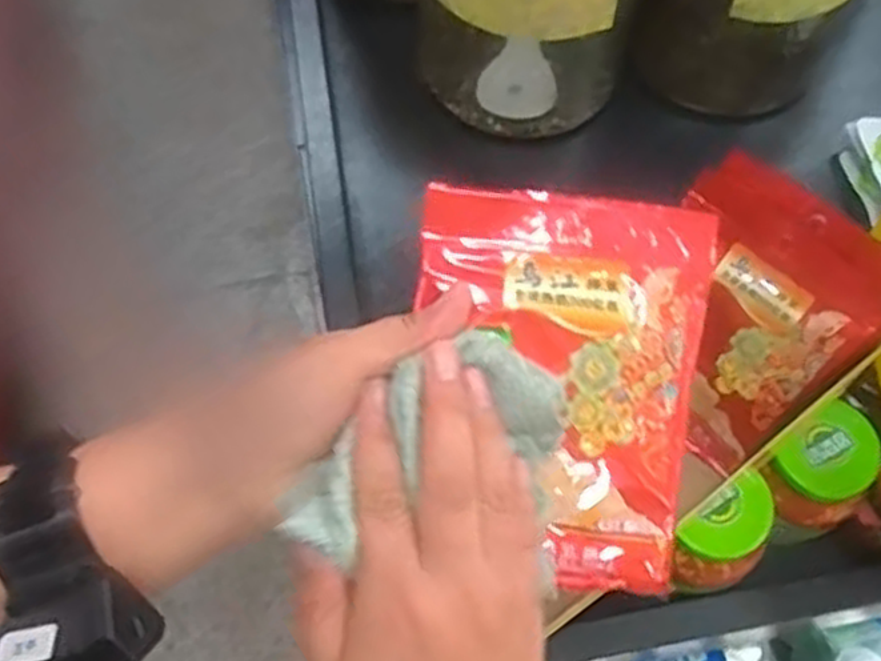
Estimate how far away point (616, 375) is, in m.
0.376
